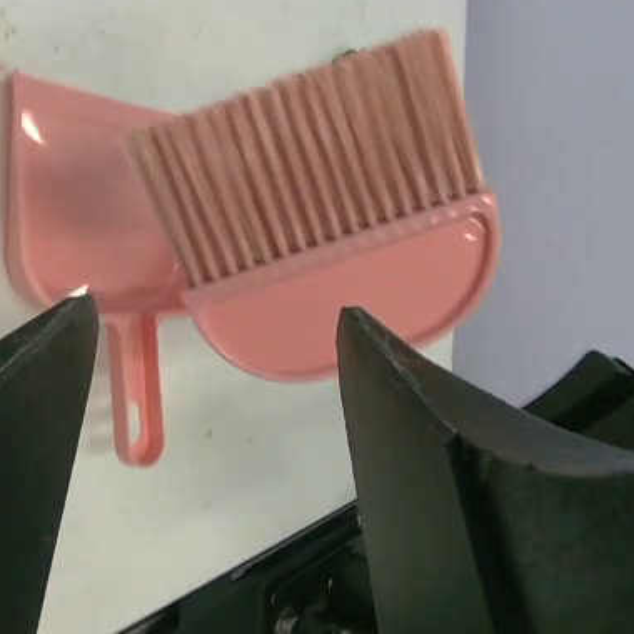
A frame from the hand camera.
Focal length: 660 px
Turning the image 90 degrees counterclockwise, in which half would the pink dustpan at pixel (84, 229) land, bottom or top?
Bottom
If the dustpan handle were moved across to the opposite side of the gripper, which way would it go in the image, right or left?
Right
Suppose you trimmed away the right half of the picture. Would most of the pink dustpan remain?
Yes
